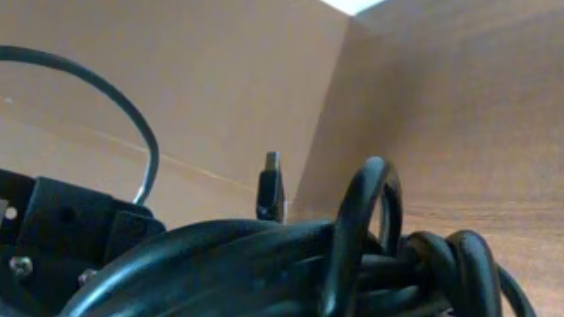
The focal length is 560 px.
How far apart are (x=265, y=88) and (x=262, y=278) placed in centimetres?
97.1

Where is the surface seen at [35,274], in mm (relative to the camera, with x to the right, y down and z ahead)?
(-78, 37, 185)

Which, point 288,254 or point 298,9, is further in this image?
point 298,9

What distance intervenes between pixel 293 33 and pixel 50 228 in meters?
0.934

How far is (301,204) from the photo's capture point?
1050 millimetres

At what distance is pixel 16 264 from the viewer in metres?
0.182

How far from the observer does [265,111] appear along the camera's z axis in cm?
106.5

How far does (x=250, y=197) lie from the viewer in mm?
1043

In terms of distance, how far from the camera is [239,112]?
1.044 metres

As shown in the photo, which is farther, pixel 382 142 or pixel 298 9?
pixel 298 9

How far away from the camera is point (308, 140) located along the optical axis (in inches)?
43.09

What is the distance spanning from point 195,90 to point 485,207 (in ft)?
1.886

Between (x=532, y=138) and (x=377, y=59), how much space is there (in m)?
0.437

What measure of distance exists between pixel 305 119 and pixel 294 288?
39.00 inches

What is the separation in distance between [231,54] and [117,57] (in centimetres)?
19.9

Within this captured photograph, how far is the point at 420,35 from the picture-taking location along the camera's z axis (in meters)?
0.887

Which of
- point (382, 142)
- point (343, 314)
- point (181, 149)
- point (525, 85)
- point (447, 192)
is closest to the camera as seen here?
point (343, 314)

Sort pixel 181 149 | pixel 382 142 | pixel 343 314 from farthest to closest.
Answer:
pixel 181 149 > pixel 382 142 > pixel 343 314

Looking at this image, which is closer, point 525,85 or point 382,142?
point 525,85

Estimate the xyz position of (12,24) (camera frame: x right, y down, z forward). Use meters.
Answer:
(-0.414, -0.206, 0.905)

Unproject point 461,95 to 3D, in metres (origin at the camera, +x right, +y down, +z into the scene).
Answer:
(0.244, -0.085, 0.737)

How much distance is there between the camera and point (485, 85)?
2.297ft

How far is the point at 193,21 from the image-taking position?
101.8 cm
